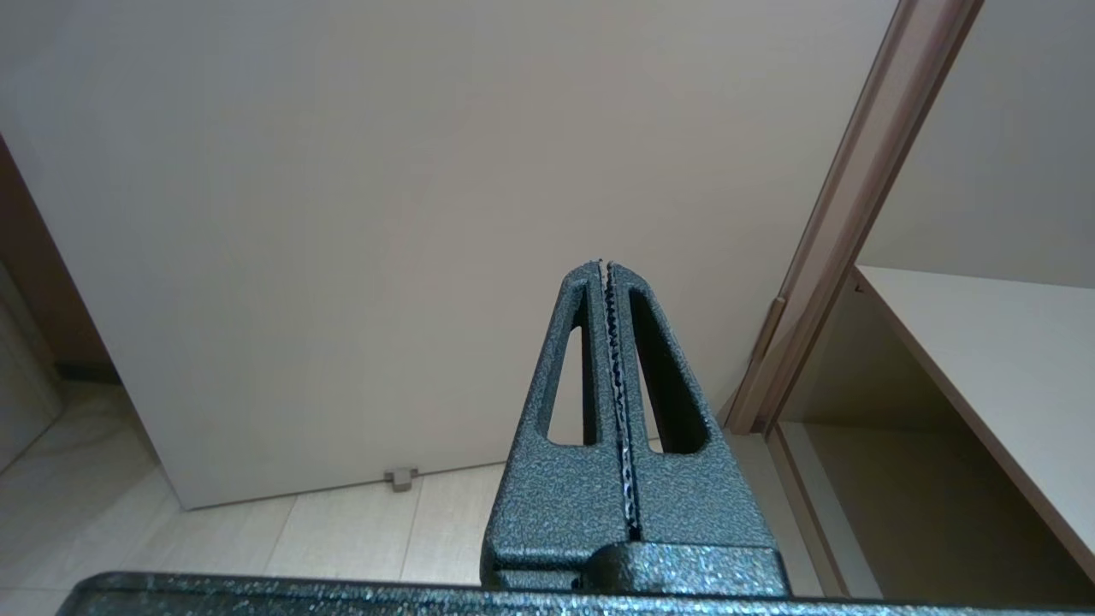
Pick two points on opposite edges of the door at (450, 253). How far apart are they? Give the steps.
Actual span ≈ 85.9 cm
Opposite edges: (60, 253), (793, 253)
Span in pixels = 793 - 60 = 733 px
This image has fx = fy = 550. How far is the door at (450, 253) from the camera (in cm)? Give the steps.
Depth = focal length * actual span / span in pixels = 550 * 85.9 / 733 = 64.5 cm
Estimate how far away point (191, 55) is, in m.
0.473
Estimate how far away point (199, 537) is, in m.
0.769
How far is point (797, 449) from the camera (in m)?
0.938
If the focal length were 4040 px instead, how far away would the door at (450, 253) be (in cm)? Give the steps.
Depth = focal length * actual span / span in pixels = 4040 * 85.9 / 733 = 473.4 cm
